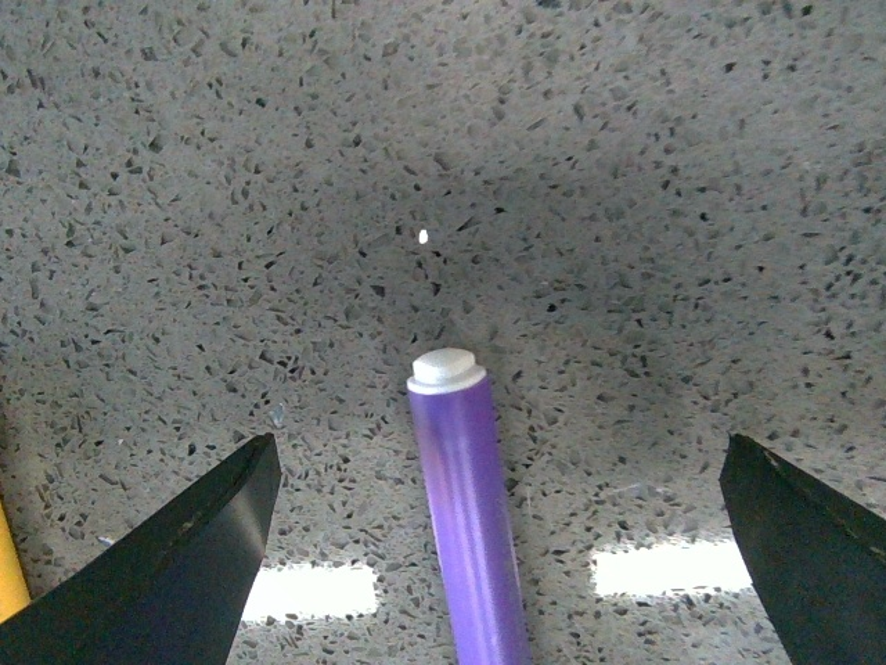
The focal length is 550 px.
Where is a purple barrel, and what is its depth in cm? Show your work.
Location: (450, 391)
Edges: (432, 515), (506, 503)
Size in pixels = sqrt((506 - 432)^2 + (515 - 503)^2) = 75 px
True size: about 1.5 cm
Depth = focal length * true size / size in pixels = 550 * 1.5 / 75 = 11.0 cm
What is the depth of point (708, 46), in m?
0.10
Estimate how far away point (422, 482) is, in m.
0.12
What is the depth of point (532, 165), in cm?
10.6
